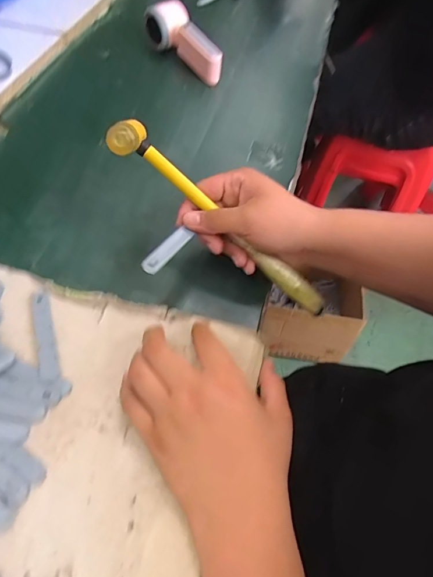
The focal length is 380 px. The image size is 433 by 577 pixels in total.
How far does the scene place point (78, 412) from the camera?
1.033 ft

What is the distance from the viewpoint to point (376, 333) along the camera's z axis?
120.6 centimetres

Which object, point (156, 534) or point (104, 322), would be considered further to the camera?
point (104, 322)

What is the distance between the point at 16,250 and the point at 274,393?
0.304 meters

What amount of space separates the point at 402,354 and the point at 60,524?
3.795ft

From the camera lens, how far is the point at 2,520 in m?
0.268

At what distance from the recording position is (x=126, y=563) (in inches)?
10.32

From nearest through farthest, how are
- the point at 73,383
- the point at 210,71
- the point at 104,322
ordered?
the point at 73,383, the point at 104,322, the point at 210,71

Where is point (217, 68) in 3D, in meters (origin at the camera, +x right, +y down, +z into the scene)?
(0.001, -0.326, 0.573)

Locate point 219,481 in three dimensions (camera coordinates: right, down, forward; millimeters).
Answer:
(2, 131, 257)

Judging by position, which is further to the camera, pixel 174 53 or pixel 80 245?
pixel 174 53

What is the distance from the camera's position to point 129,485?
28.9cm

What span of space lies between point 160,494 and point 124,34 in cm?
70.9

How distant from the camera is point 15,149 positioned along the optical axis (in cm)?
48.6

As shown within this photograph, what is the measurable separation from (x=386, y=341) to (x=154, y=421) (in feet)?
3.595

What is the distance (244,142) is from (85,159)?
0.677ft

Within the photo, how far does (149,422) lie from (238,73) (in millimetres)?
579

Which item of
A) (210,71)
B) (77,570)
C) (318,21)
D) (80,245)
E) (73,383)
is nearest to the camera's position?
(77,570)

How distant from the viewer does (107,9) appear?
703 mm

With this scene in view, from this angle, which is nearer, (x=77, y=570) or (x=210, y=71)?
(x=77, y=570)

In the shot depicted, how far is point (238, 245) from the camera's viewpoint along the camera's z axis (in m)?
0.376

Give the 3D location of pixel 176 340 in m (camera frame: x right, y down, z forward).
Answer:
(-0.038, 0.049, 0.356)

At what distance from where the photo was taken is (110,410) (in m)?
0.317
